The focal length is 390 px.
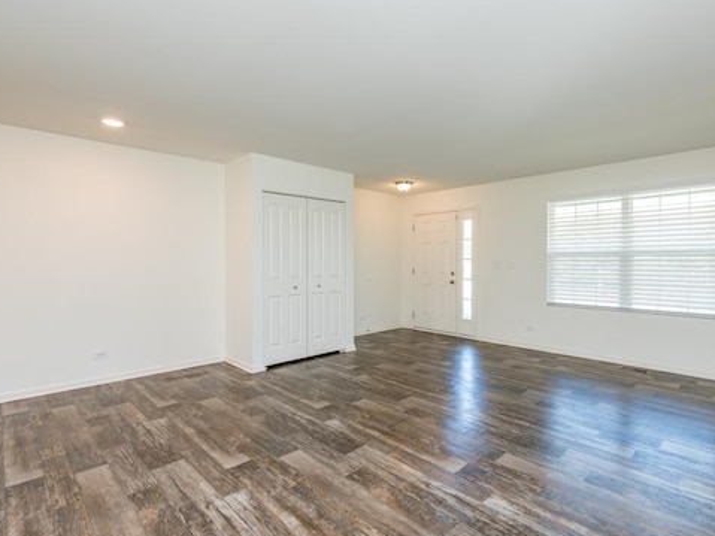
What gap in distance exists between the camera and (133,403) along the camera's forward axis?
12.5ft

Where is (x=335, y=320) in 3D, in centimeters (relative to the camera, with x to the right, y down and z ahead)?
(-31, 77, 570)

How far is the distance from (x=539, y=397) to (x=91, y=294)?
485 cm

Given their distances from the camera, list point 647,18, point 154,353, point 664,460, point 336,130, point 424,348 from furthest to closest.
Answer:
point 424,348
point 154,353
point 336,130
point 664,460
point 647,18

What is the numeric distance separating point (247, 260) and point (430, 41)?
134 inches

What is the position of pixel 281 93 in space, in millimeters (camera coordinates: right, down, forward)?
(-573, -1345, 3016)

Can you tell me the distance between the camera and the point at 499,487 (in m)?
2.26

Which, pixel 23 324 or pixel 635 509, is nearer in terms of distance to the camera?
pixel 635 509

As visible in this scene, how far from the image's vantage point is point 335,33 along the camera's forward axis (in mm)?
2200

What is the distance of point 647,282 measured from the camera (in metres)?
4.63

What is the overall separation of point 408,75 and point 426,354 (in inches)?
153

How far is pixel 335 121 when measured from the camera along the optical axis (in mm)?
3572

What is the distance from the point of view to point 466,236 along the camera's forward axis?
6594mm

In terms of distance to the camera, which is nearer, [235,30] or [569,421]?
[235,30]

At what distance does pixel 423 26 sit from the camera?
2.09 m

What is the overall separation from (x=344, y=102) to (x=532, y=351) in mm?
4449

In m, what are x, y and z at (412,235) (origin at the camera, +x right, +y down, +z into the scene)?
(1.10, -0.64, 7.44)

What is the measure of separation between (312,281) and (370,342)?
1.62 m

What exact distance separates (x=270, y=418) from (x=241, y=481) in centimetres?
95

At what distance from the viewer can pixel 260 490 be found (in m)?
2.34

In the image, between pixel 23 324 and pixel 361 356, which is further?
pixel 361 356

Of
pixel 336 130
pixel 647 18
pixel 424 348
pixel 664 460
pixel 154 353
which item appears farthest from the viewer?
pixel 424 348

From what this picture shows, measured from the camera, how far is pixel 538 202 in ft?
18.5
